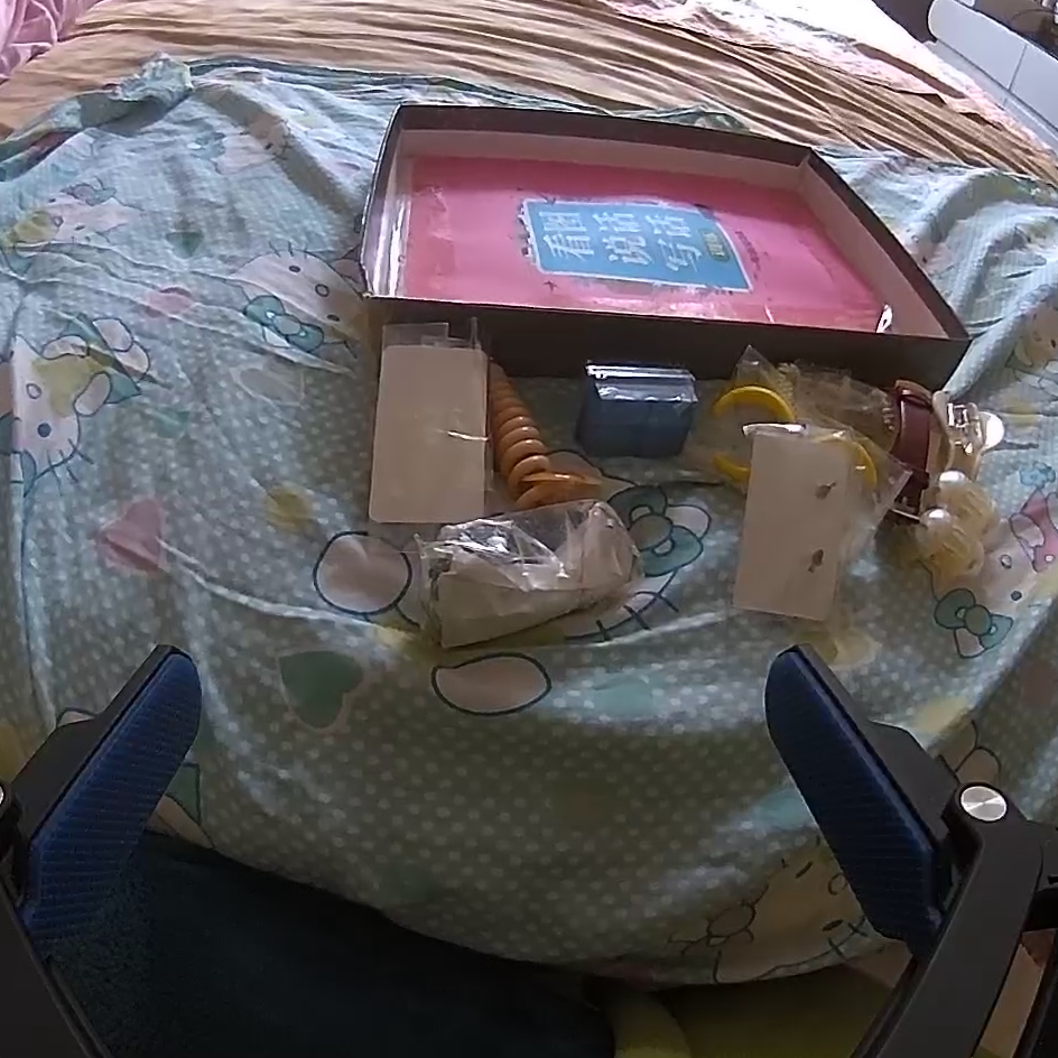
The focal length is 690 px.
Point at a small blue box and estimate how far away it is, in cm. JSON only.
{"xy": [638, 410], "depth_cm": 25.2}
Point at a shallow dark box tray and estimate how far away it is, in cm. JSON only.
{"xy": [913, 282], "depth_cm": 33.2}
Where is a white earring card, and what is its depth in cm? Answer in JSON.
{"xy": [799, 514], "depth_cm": 22.8}
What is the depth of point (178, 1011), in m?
0.149
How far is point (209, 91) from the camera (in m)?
0.514
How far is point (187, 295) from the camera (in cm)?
32.4
